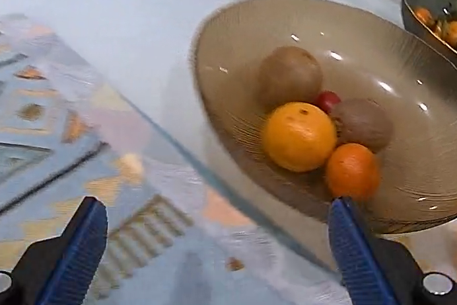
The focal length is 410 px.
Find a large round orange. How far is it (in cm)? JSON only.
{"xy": [297, 132], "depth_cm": 29.9}
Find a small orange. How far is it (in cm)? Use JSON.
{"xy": [352, 171], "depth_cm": 28.5}
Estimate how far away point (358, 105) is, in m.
0.329
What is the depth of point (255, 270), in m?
0.240
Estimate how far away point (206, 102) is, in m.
0.276
